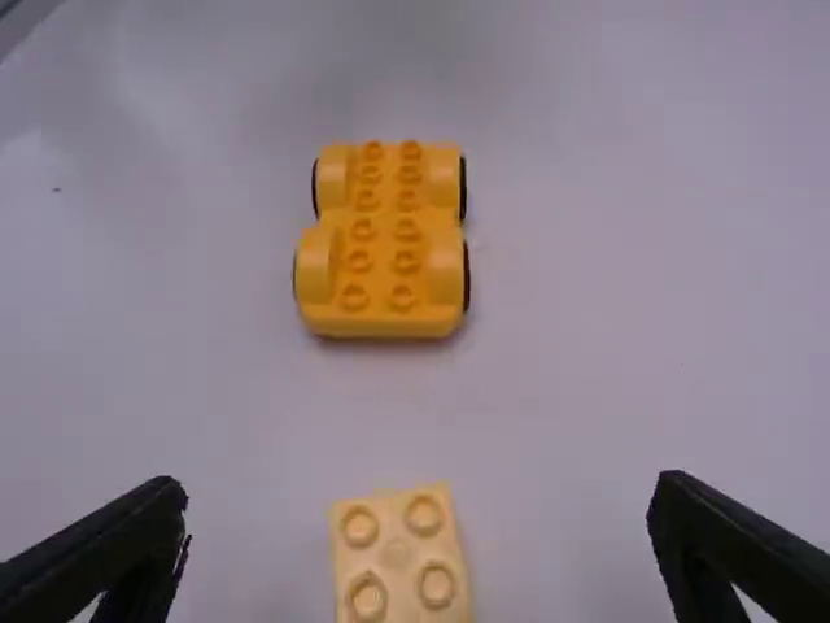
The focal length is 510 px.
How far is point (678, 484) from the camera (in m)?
0.09
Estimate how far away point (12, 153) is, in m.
0.26
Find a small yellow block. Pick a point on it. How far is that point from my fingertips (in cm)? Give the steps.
Where the fingertips would meet: at (420, 504), depth ≈ 9.5 cm
Small yellow block: at (403, 560), depth ≈ 12.4 cm
Ahead = object depth − fingertip depth = 12.4 − 9.5 = 2.9 cm
Right of the fingertips ≈ -0.4 cm
Down from the fingertips ≈ 2.5 cm
Straight-line distance = √(ahead² + right² + down²) = √(2.9² + (-0.4)² + 2.5²) = 3.8 cm
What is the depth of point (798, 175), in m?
0.23
